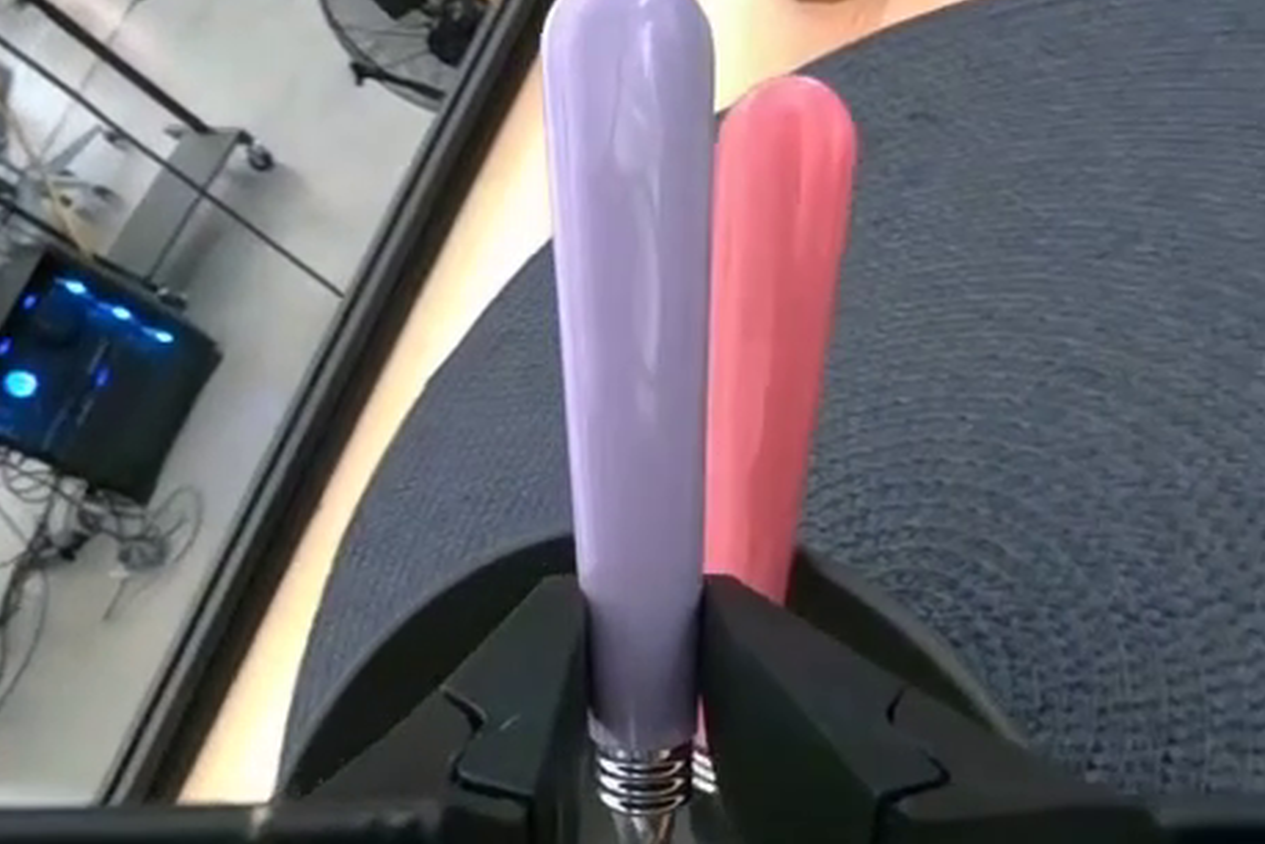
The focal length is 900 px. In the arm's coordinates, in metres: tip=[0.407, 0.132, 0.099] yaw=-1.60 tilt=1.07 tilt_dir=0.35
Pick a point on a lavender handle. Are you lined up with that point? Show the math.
Lavender handle: pixel (626, 31)
Where the gripper would land if lowered vertically: (633, 606)
Gap right in the image ≈ 0.030 m
Gap up in the image ≈ 0.025 m
Image right, in the arm's axes = (cos(yaw), sin(yaw)) = (cos(-1.60), sin(-1.60)) = (-0.029, -1.000)
Image up, in the arm's axes = (-sin(yaw), cos(yaw)) = (1.000, -0.029)
Move = gap right · image right + gap up · image up = 0.030 · (-0.029, -1.000) + 0.025 · (1.000, -0.029) = (0.024, -0.031) m
Target = tip + move = (0.407, 0.132) + (0.024, -0.031) = (0.431, 0.101) m
Length of the move = √(0.024² + (-0.031)²) = 0.039 m
Lined up (within 0.02 m)? 0.039 ≥ 0.02, so no
